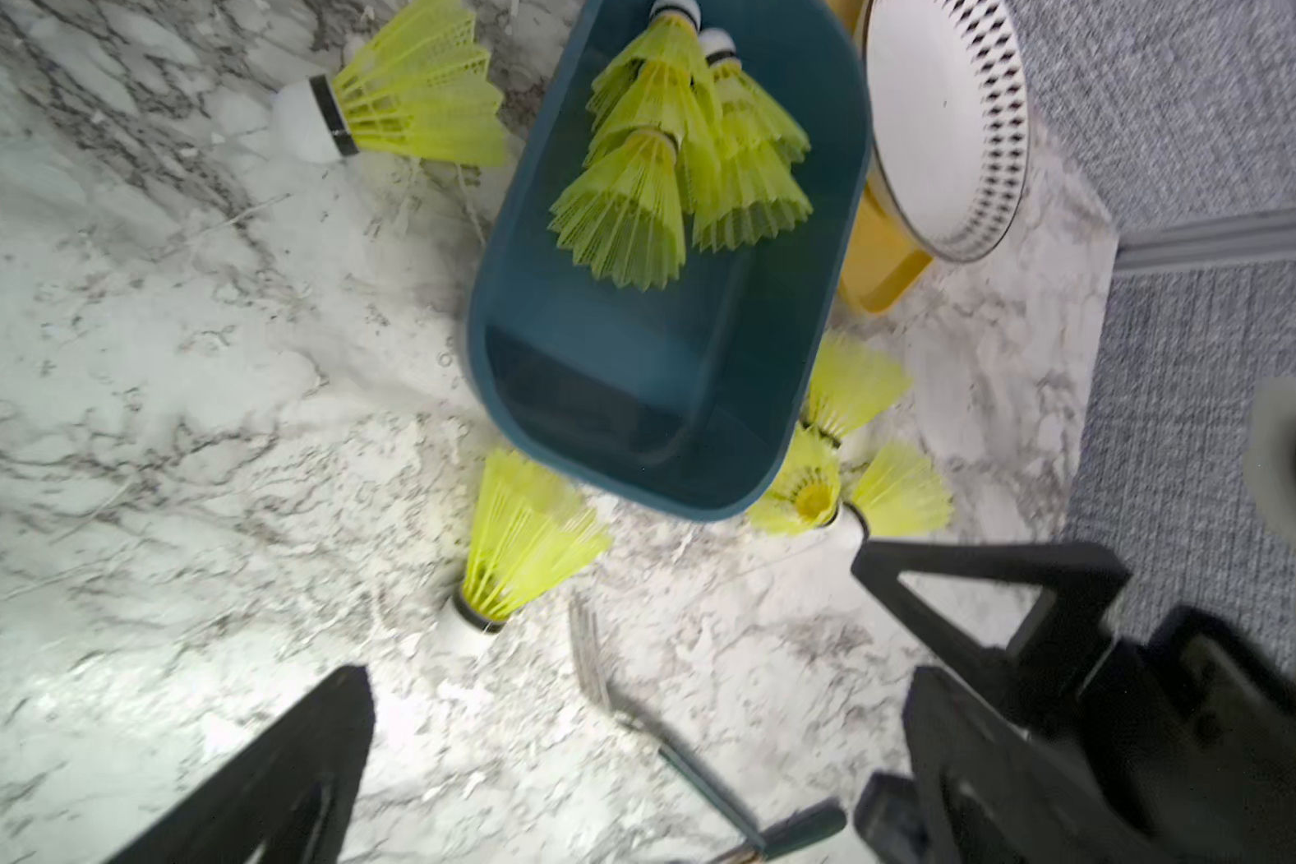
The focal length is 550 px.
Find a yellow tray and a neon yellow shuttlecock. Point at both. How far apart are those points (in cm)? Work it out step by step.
Yellow tray: pixel (883, 265), depth ~ 40.0 cm
Neon yellow shuttlecock: pixel (899, 499), depth ~ 36.8 cm
Gap across the image ~ 15.2 cm
Depth gap = 40.0 - 36.8 = 3.2 cm
Total distance = sqrt(gap across the image**2 + depth gap**2) = sqrt(15.2**2 + 3.2**2) = 15.5 cm
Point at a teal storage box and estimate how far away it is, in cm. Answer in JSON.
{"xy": [647, 389], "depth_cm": 29.5}
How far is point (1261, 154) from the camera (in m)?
0.529
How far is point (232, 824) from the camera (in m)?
0.064
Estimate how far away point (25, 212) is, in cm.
17.4
